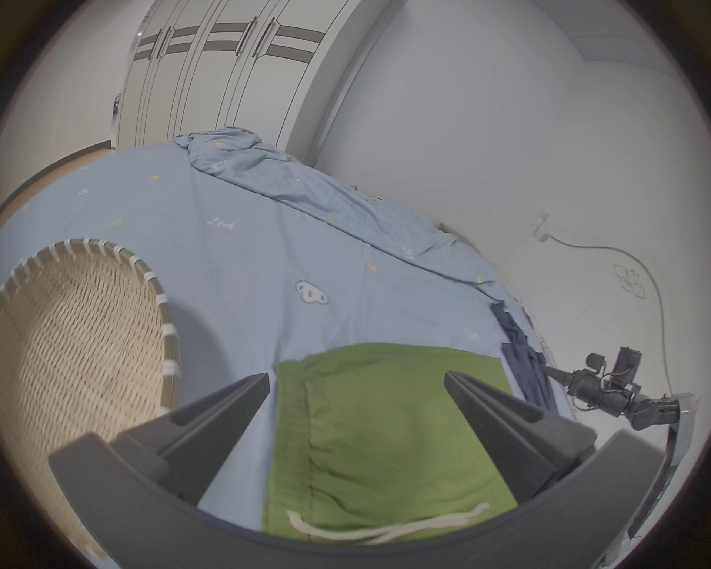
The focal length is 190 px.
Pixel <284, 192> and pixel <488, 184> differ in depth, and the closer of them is pixel <284, 192>.
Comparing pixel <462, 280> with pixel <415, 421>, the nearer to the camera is pixel <415, 421>.
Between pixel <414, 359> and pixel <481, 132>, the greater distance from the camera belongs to pixel <481, 132>.
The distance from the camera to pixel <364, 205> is 55.2 cm.
